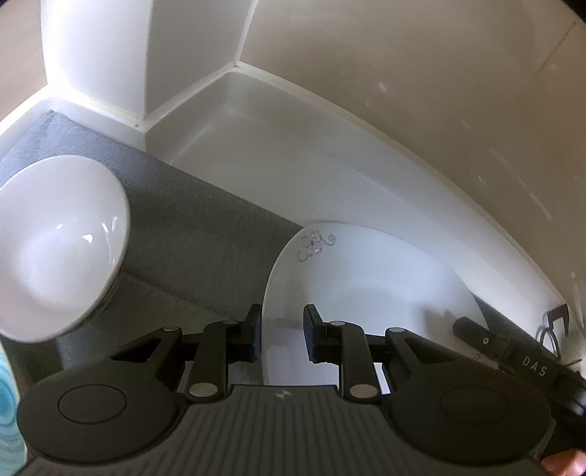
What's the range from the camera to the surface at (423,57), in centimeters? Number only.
18.6
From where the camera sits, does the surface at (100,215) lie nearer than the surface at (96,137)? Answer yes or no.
Yes
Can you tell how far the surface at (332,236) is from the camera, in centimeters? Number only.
20.1
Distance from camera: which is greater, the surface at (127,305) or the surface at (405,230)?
surface at (405,230)
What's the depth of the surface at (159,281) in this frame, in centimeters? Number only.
17.3
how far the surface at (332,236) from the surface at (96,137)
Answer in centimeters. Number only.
22.2
